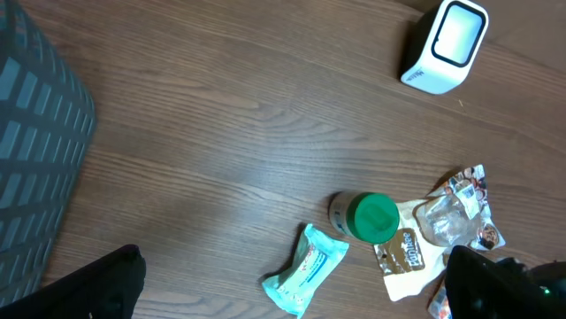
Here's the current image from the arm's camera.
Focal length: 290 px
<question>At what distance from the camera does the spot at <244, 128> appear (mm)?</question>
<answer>423 mm</answer>
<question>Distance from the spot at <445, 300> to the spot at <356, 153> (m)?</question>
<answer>0.391 m</answer>
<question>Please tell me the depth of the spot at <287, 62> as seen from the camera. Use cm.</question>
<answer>44.7 cm</answer>
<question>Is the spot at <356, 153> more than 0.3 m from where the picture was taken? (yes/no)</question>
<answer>yes</answer>
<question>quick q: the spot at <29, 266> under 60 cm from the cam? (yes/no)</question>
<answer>yes</answer>
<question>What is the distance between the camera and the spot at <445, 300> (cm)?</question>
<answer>8.2 cm</answer>
